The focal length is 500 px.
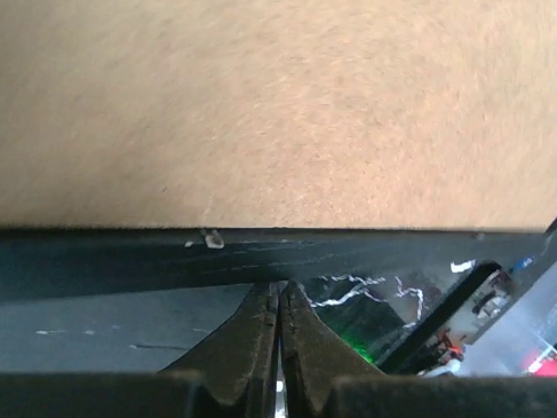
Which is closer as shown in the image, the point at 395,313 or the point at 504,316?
the point at 395,313

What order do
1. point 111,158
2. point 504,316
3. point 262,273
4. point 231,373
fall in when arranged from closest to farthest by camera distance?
point 231,373
point 111,158
point 262,273
point 504,316

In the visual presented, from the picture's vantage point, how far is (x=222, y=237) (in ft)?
0.45

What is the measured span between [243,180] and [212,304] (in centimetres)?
4.5

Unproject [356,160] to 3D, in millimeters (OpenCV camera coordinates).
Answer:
(24, -14, 151)

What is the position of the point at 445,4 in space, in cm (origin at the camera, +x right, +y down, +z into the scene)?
(4.3, -5.2, 12.7)

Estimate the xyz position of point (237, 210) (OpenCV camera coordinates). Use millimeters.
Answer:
(-11, 0, 133)

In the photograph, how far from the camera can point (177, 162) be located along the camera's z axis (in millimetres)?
112

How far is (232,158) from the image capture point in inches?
4.77

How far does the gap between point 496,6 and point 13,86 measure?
0.413ft

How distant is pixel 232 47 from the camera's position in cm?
10.3

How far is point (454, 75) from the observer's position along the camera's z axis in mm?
151

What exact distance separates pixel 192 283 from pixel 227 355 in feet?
0.19

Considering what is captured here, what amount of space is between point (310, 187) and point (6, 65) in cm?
8.5

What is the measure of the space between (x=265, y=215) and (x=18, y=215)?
0.06 m

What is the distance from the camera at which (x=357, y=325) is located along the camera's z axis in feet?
0.73

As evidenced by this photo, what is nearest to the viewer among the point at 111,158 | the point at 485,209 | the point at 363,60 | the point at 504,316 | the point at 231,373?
the point at 231,373

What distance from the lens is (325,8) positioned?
0.358ft

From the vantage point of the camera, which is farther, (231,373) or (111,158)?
(111,158)

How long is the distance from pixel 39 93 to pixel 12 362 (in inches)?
2.85

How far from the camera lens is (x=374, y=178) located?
0.16m

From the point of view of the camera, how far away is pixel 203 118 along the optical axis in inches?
4.30
